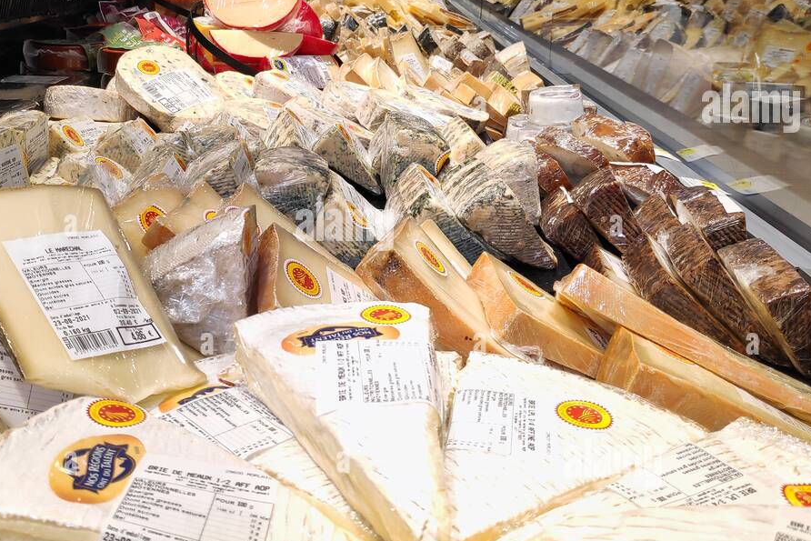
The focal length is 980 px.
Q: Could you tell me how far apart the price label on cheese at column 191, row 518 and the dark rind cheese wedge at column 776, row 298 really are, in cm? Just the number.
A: 36.1
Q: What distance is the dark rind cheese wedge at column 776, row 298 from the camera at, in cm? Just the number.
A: 54.1
